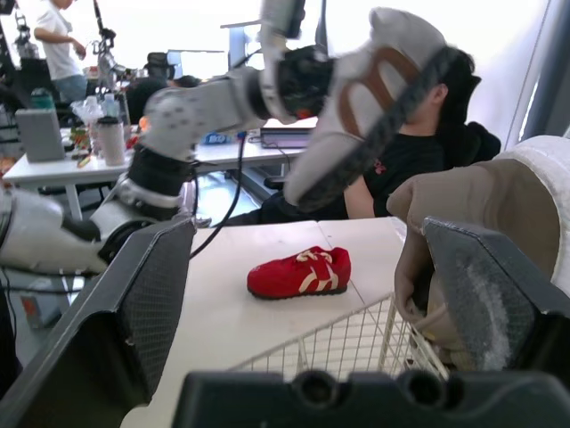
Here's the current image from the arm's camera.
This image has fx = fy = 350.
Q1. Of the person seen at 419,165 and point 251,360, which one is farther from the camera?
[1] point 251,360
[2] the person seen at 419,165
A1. [2] the person seen at 419,165

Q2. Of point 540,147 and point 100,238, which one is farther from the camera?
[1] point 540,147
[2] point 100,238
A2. [2] point 100,238

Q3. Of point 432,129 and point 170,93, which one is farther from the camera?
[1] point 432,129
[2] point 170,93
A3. [1] point 432,129

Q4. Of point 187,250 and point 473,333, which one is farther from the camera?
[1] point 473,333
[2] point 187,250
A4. [2] point 187,250

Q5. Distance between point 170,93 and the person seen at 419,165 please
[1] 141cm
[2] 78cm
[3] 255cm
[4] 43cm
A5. [2] 78cm

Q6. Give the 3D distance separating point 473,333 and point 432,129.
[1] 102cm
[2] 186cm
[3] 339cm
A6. [1] 102cm

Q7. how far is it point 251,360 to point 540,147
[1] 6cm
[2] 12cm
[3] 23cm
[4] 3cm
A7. [3] 23cm

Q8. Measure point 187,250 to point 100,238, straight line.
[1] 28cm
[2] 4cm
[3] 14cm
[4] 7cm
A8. [1] 28cm

